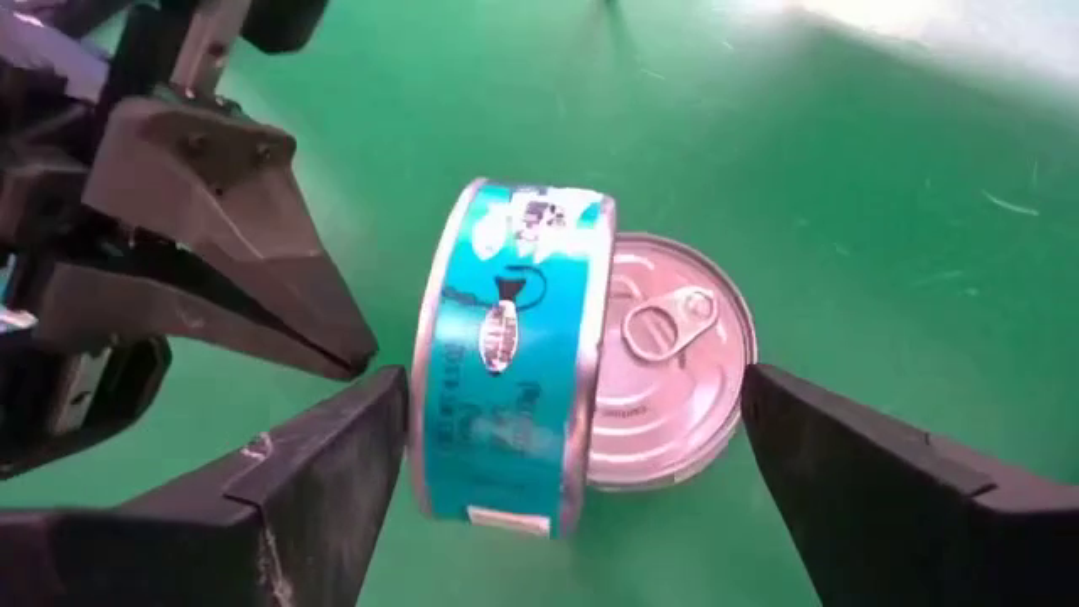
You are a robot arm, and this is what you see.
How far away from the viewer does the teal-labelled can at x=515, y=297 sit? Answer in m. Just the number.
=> 0.102
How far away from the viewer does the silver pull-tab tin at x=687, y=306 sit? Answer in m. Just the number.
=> 0.182
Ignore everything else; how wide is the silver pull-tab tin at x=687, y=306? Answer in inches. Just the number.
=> 0.7
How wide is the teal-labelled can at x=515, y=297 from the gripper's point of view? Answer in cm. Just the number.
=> 3.4
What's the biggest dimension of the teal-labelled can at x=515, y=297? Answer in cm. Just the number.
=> 6.9
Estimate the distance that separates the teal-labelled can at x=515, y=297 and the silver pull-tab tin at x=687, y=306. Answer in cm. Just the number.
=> 9.6
